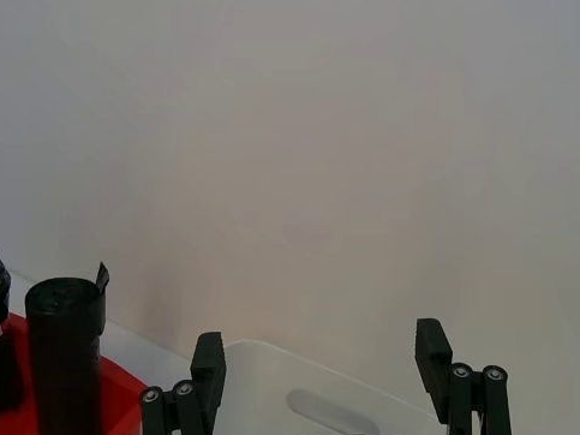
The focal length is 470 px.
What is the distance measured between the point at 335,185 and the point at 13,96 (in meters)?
0.325

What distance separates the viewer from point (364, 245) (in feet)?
1.199

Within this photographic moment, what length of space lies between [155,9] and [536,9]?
26.3 centimetres

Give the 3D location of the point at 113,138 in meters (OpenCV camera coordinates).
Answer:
(-0.157, -0.070, 0.423)

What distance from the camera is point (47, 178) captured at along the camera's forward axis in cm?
47.9

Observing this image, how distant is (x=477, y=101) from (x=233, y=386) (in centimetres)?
28.9

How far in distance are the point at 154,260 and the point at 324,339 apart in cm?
18.0

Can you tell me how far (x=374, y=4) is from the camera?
0.945 ft

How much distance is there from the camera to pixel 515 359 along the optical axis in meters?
0.355

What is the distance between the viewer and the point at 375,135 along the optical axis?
1.064ft

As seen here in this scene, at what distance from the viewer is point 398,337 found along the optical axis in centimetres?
38.9

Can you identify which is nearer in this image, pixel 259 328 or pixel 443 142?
pixel 443 142

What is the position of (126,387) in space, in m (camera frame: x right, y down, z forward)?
(-0.129, 0.134, 0.385)

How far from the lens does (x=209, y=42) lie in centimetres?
34.6

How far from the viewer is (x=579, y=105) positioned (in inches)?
10.43

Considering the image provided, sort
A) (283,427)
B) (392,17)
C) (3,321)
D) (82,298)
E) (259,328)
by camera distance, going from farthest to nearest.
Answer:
(259,328), (283,427), (3,321), (82,298), (392,17)

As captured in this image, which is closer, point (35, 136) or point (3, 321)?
point (3, 321)

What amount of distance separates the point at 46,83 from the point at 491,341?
0.436 metres

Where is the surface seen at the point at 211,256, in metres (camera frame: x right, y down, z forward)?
(-0.070, 0.035, 0.434)

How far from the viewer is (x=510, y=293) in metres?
0.333

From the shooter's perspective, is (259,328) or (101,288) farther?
(259,328)

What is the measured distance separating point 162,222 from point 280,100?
17.3 centimetres

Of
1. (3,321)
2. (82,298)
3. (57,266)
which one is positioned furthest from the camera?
(57,266)
